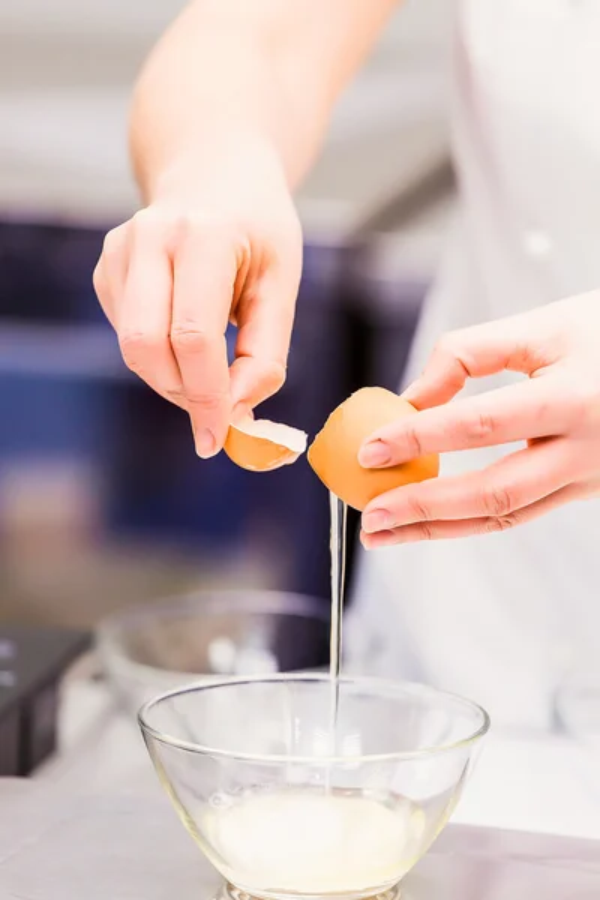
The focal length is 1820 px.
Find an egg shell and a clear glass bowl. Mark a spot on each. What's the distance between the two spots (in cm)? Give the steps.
Egg shell: pixel (350, 441), depth: about 65.9 cm
Clear glass bowl: pixel (210, 639), depth: about 92.7 cm
Gap across the image: about 11.8 cm
Depth gap = 92.7 - 65.9 = 26.8 cm
Straight-line distance = sqrt(gap across the image^2 + depth gap^2) = sqrt(11.8^2 + 26.8^2) = 29.3 cm
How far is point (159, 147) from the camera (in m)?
0.80
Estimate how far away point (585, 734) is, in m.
0.83
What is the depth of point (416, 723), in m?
0.68
